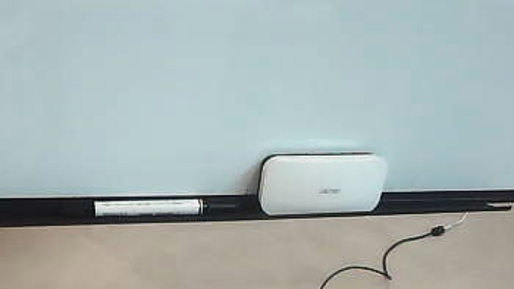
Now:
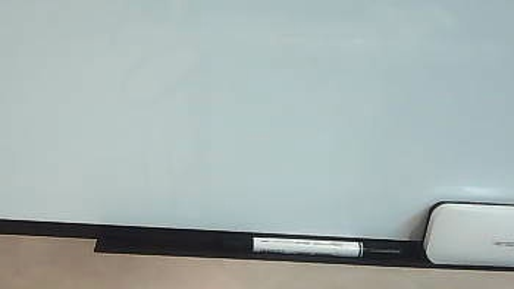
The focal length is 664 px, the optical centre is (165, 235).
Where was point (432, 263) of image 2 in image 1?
[267, 214]
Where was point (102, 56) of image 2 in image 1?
out of view
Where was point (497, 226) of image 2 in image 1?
[322, 175]
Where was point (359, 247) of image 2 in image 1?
[199, 204]
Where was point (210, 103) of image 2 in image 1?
[35, 65]
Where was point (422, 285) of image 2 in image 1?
[279, 237]
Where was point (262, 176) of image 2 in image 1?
[97, 139]
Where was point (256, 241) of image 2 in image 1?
[97, 205]
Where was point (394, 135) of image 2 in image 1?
[222, 92]
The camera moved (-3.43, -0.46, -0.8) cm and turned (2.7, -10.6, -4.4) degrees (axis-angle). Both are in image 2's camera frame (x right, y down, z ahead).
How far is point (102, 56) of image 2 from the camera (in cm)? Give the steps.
Same point in image 1: out of view, so can't triangulate
Estimated depth ≈ 58.2 cm
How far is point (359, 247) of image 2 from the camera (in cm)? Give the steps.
Same point in image 1: (199, 204)
Lens distortion: small
Corrected for the turn = (199, 204) rotated by (-2.7, 10.6, 4.4) degrees = (326, 243)
Shift in x = 326 − 359 = -33 px
Pixels from centre = 326 − 165 = 161 px
Depth = (focal length × move right − pixels from centre × move ahead) / shift = (664 × (-3.43) − 161 × (-0.8)) / (-33) = (-2277.52 − (-128.8)) / (-33) = -2148.72 / (-33) = 65.1 cm
